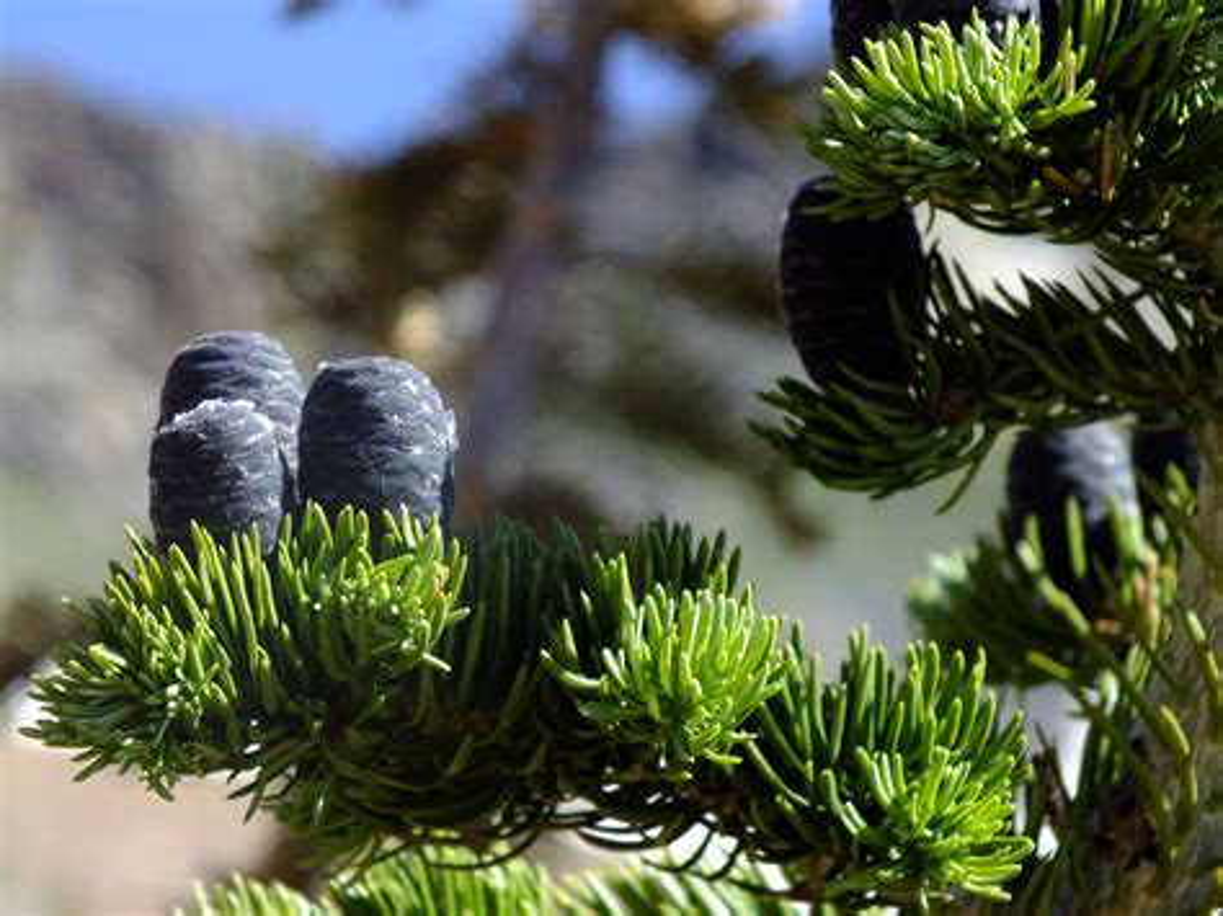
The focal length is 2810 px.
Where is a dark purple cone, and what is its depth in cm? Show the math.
Location: (850, 287)
Edge pixels: (824, 181), (865, 375)
Size in the image = √((865 - 824)² + (375 - 181)²) = 198 px
True size ≈ 6.0 cm
Depth = focal length × true size / size in the image = 2810 × 6.0 / 198 = 85.2 cm
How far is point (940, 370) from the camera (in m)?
0.870
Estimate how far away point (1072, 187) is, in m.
0.783
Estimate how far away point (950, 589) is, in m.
1.131
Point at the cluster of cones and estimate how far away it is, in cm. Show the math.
Location: (292, 439)
Edge pixels: (153, 442), (455, 437)
Size in the image = √((455 - 153)² + (442 - 437)²) = 302 px
True size ≈ 8.2 cm
Depth = focal length × true size / size in the image = 2810 × 8.2 / 302 = 76.3 cm
